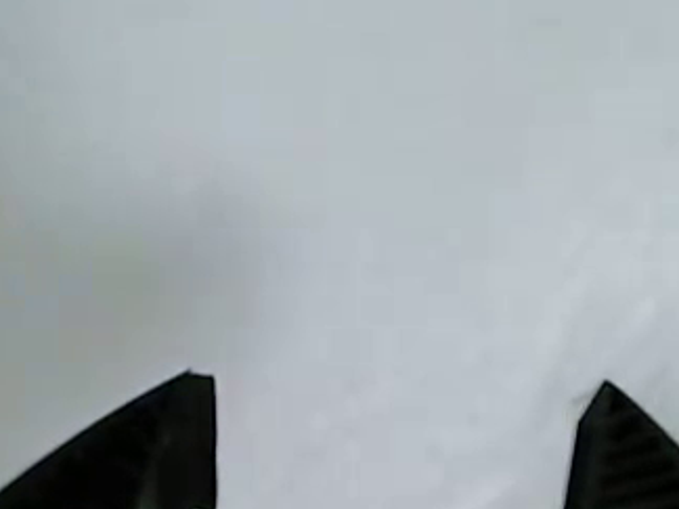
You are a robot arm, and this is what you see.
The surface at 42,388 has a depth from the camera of 8.4 inches.
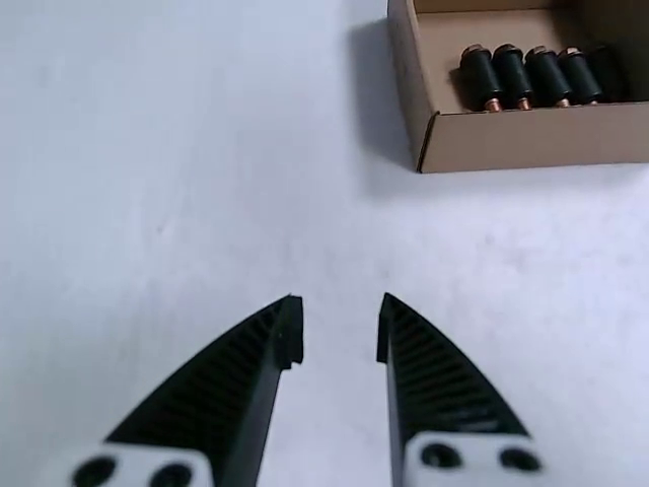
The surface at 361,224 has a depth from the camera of 9.9 inches.
